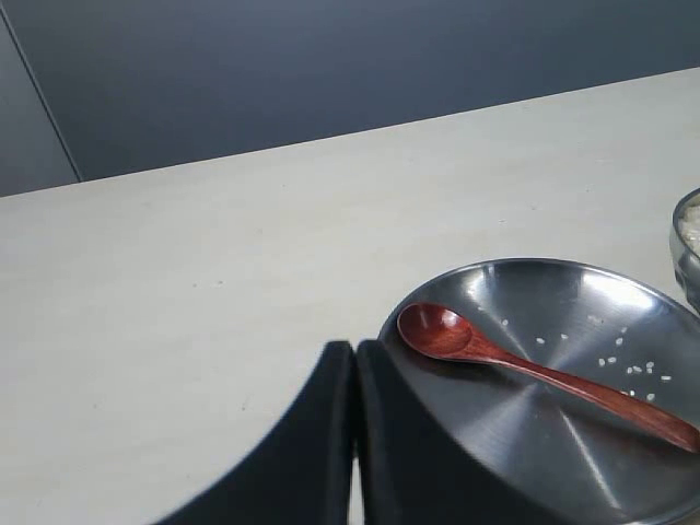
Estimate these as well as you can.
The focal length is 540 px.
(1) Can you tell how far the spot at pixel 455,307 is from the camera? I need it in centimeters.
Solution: about 37.7 cm
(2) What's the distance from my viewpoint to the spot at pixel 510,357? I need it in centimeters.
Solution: about 33.0 cm
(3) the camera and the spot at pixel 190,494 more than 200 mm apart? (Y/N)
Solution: Y
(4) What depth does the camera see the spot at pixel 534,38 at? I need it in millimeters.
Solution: about 824 mm
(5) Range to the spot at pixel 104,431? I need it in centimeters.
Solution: about 33.9 cm
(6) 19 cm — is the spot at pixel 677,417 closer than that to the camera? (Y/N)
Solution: N
